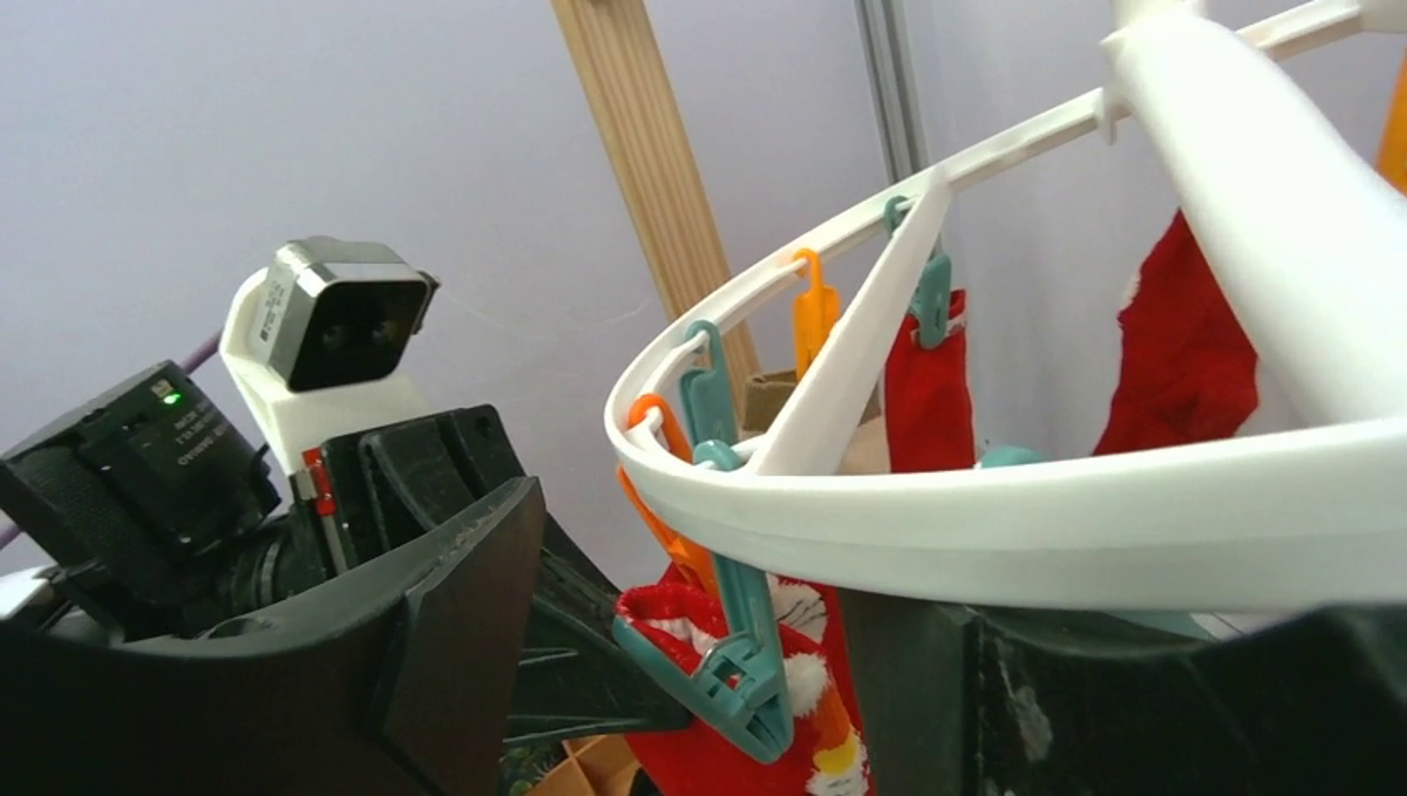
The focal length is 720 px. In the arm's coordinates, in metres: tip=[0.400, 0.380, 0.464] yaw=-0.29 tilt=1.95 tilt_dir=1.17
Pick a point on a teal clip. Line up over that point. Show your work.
Teal clip: at (730, 692)
Where the gripper would land: (680, 493)
Gap right in the image ≈ -0.004 m
Gap up in the image ≈ -0.001 m
Image right, in the arm's axes = (cos(yaw), sin(yaw)) = (cos(-0.29), sin(-0.29)) = (0.958, -0.286)
Image up, in the arm's axes = (-sin(yaw), cos(yaw)) = (0.286, 0.958)
Move = gap right * image right + gap up * image up = -0.004 * (0.958, -0.286) + (-0.001) * (0.286, 0.958) = (-0.004, 0.000) m
Target = tip + move = (0.400, 0.380) + (-0.004, 0.000) = (0.396, 0.380) m
Length of the move = sqrt((-0.004)^2 + 0.000^2) = 0.004 m
Already lined up (within 0.02 m)? 0.004 < 0.02, so yes
